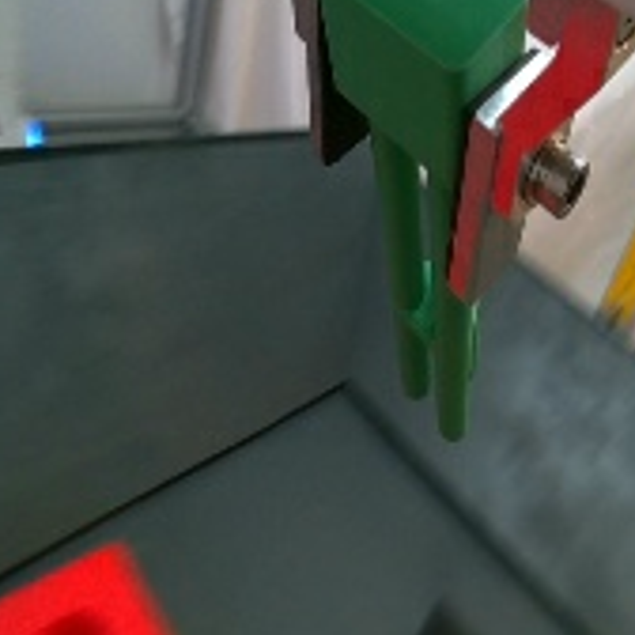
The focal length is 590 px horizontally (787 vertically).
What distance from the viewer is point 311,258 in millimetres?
625

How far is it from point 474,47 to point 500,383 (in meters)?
0.53

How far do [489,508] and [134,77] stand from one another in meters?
0.84

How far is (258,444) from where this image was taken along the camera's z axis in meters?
0.56

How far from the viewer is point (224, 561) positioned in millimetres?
467

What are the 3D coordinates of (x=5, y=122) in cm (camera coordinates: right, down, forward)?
(-29.1, -13.7, 57.8)

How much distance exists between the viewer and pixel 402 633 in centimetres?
46.1

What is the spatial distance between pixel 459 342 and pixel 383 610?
0.34 meters

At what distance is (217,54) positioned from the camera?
42.05 inches

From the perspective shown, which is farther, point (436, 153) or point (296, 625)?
point (296, 625)

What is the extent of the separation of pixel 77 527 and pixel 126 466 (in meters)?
0.05

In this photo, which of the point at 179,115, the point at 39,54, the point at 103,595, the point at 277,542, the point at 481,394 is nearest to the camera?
the point at 103,595

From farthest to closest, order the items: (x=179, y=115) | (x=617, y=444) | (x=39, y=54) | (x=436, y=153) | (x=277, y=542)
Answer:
(x=179, y=115)
(x=39, y=54)
(x=617, y=444)
(x=277, y=542)
(x=436, y=153)

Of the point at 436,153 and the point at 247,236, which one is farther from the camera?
the point at 247,236

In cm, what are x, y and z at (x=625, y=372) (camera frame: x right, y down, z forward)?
(30.8, 4.1, 56.5)

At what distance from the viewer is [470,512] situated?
0.57 m

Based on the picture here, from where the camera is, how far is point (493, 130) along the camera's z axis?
10.6cm

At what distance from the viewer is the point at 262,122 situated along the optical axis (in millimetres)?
1012

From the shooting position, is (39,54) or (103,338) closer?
(103,338)

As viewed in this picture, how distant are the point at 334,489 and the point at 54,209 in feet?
0.95

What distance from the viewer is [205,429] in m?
0.52

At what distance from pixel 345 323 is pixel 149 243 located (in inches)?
9.14

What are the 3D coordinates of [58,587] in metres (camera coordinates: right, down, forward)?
(-0.153, 0.121, 0.365)
